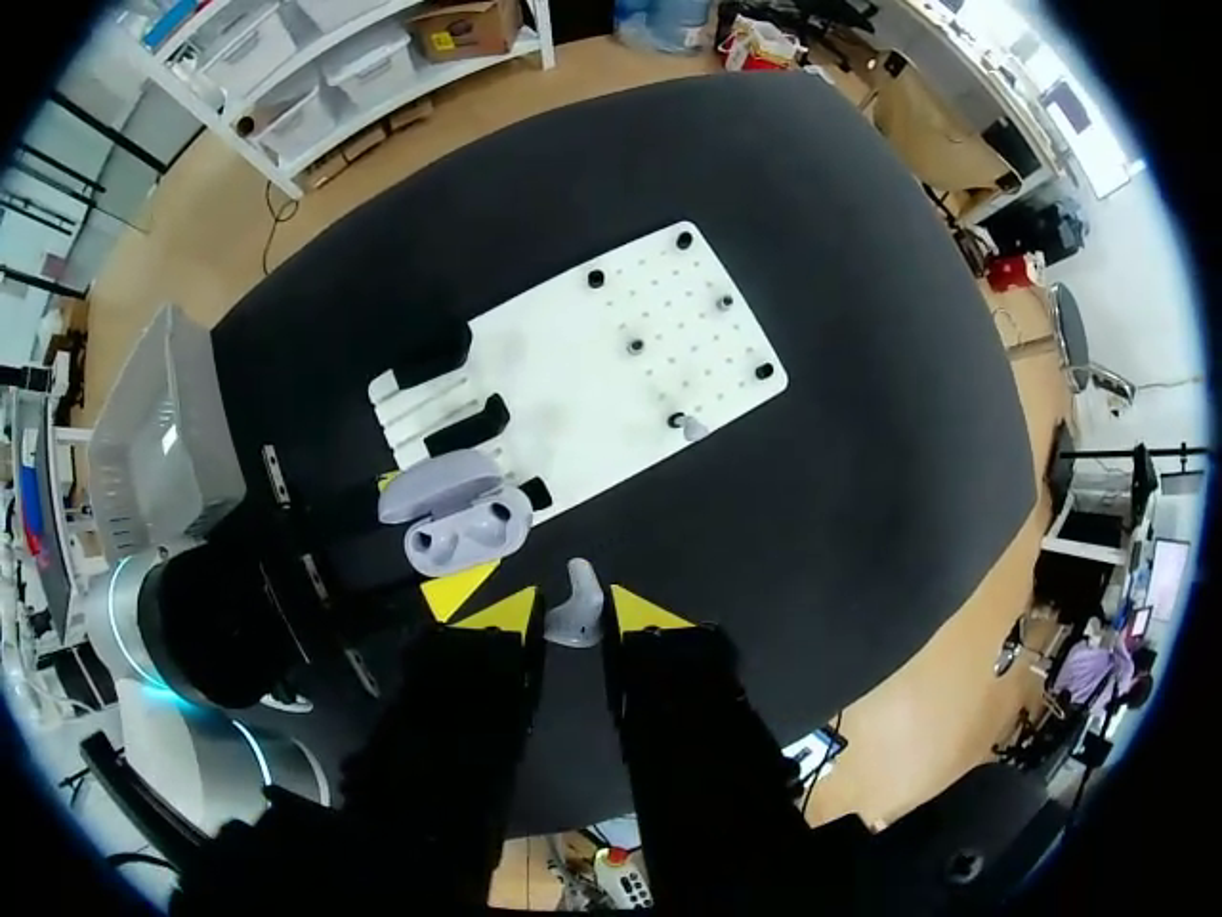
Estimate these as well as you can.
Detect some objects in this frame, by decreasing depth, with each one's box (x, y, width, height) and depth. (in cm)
cardboard box: [304, 153, 44, 36]; 104.7 cm
cardboard box: [342, 124, 46, 40]; 104.2 cm
white pegboard: [370, 222, 417, 301]; 28.6 cm

